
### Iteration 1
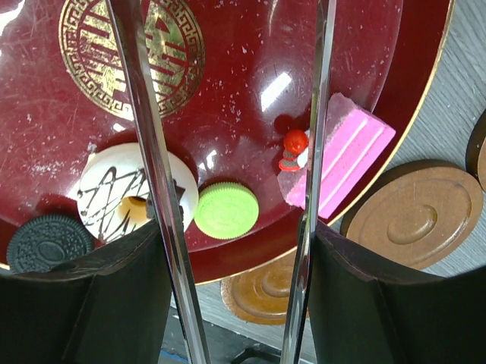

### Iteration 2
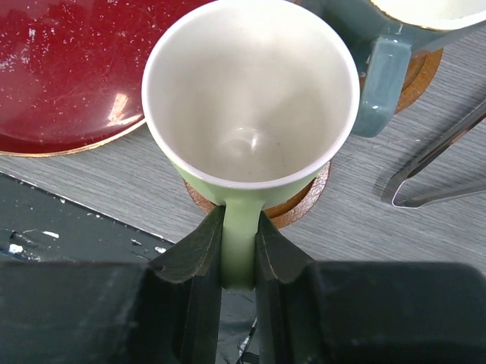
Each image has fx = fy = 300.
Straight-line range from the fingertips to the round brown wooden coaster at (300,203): 7.8cm.
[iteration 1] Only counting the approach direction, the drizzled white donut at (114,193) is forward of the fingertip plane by 1.1cm.
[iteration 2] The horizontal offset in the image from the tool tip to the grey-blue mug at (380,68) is 5.4cm to the right.
